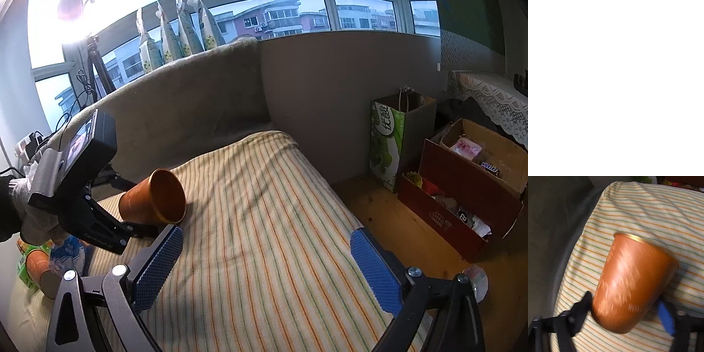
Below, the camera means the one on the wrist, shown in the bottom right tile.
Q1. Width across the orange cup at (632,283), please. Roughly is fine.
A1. around 5 centimetres

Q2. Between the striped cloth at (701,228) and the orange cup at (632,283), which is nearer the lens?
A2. the orange cup

